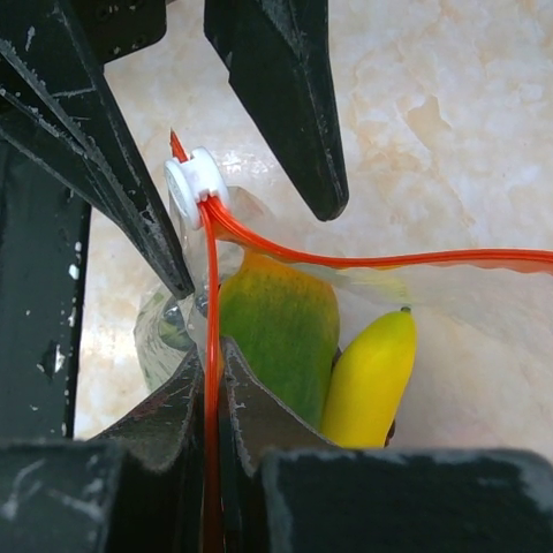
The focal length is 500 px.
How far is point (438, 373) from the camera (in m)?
0.328
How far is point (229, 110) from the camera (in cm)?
37.2
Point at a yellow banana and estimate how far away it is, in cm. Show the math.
Pixel: (372, 371)
Endpoints: (337, 363), (405, 388)
Size in pixels = √((405 - 337)² + (388 - 363)²) = 72 px
Physical size ≈ 3.1 cm
Distance = focal length · physical size / size in pixels = 500 · 3.1 / 72 = 21.5 cm
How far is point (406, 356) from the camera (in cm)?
21.8
